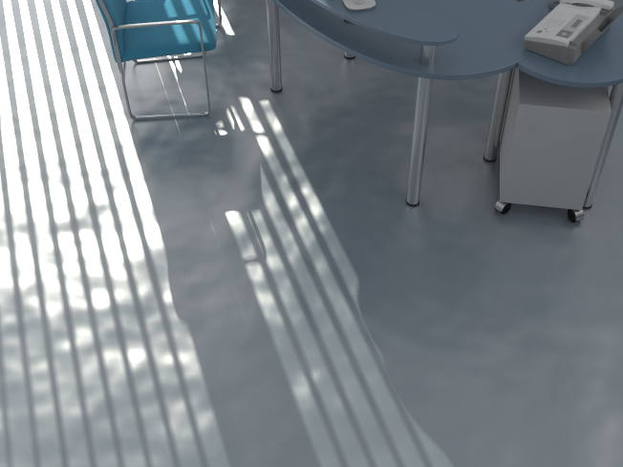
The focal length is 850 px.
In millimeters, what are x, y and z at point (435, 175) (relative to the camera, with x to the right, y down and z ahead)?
(571, -270, 3896)

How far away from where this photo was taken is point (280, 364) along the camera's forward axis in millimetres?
3188

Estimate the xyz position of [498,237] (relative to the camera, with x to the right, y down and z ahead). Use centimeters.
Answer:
(80, 2, 362)

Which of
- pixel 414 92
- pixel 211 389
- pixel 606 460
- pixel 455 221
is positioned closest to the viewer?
pixel 606 460

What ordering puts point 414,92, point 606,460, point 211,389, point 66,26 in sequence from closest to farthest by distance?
1. point 606,460
2. point 211,389
3. point 414,92
4. point 66,26

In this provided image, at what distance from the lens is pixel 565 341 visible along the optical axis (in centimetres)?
324

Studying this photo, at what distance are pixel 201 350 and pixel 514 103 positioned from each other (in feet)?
5.28

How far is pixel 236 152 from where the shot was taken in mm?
4021

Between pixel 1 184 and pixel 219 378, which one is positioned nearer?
pixel 219 378

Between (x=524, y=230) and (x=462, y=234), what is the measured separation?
0.27 meters

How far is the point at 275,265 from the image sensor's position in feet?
11.6

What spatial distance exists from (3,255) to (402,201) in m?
1.73

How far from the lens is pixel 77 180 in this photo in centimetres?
389

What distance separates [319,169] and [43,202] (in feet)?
4.11

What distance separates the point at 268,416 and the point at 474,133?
5.99 feet

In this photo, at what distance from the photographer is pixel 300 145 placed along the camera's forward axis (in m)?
4.05

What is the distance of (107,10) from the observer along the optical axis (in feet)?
12.3

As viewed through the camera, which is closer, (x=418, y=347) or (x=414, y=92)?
(x=418, y=347)

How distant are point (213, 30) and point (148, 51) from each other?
0.34m

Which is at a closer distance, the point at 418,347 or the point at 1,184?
the point at 418,347

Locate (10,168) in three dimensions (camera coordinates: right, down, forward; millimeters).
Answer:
(-1405, -304, 3958)

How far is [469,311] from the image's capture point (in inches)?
132

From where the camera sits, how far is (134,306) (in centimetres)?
338
